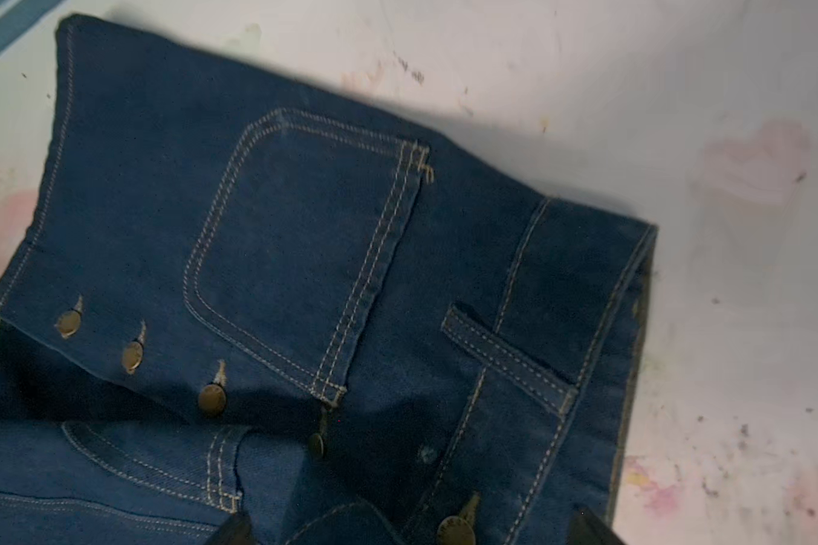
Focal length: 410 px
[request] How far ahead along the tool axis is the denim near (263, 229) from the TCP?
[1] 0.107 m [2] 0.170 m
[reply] [2] 0.170 m
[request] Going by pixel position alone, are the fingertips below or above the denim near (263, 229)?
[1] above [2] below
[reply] [2] below
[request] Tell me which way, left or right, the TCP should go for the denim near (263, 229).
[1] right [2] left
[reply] [2] left
